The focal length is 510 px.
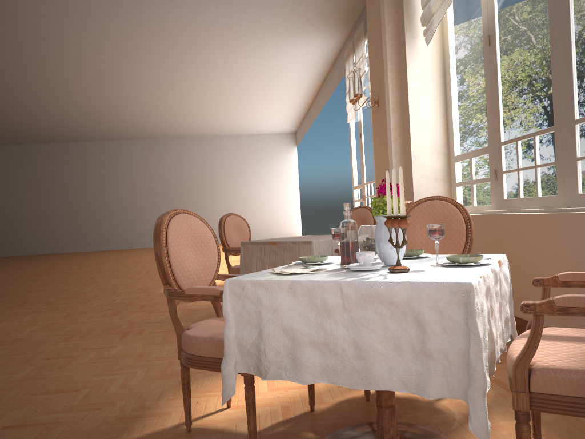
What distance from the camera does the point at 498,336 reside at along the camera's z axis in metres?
1.65

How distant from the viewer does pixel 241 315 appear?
1616mm

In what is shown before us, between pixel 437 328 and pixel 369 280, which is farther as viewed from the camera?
pixel 369 280

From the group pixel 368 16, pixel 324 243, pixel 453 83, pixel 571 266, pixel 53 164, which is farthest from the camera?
pixel 53 164

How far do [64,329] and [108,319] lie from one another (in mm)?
442

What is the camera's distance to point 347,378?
1453 millimetres

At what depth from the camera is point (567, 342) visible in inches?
61.7

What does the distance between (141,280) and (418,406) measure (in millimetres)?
6312

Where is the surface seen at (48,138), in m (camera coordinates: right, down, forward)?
(-8.37, -2.99, 17.41)

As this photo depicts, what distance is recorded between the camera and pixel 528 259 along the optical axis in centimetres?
311

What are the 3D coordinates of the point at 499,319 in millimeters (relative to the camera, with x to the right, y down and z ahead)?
(691, 314, 1691)

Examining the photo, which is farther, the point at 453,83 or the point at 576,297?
the point at 453,83

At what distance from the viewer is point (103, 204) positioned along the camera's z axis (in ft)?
60.9

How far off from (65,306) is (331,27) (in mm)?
6035

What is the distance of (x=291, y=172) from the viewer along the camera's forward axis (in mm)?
19116

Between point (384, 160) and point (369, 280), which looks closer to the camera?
point (369, 280)

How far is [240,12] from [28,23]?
10.5ft

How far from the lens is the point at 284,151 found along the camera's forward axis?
1909cm

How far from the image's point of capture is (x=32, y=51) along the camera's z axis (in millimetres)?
8873

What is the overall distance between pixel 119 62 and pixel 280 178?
9.89 m

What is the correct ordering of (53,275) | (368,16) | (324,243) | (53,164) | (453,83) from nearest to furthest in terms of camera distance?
(324,243)
(453,83)
(368,16)
(53,275)
(53,164)

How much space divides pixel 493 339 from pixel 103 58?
9586 millimetres

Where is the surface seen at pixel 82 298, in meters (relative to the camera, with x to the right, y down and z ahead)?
(-2.61, 0.90, 6.30)
